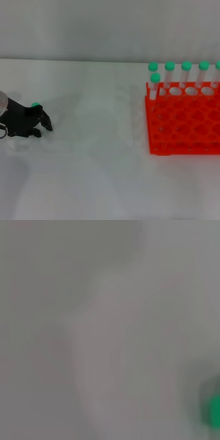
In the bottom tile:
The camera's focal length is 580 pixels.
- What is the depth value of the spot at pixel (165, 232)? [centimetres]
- Around 27.8 centimetres.
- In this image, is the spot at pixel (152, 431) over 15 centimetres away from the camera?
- Yes.
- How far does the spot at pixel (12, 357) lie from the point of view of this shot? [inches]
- Somewhere near 9.3 inches.
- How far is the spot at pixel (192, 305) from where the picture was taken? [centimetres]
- Depth: 27.7 centimetres.
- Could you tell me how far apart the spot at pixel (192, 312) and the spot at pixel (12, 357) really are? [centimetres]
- Straight line: 9.1 centimetres.
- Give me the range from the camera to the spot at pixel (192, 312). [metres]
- Close to 0.276 metres.
